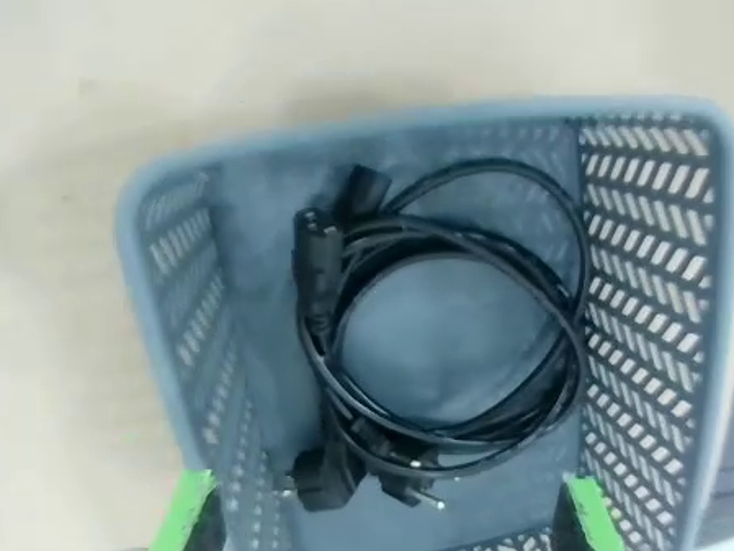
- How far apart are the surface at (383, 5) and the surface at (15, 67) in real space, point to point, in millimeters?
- 196 millimetres
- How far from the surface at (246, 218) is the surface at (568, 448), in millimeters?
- 251 millimetres
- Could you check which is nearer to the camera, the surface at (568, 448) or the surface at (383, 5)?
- the surface at (383, 5)
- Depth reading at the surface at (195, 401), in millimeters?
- 210 millimetres
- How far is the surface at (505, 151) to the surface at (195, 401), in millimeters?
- 201 millimetres
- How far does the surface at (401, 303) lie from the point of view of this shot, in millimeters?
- 324 millimetres
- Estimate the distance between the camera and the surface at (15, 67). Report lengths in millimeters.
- 264 millimetres
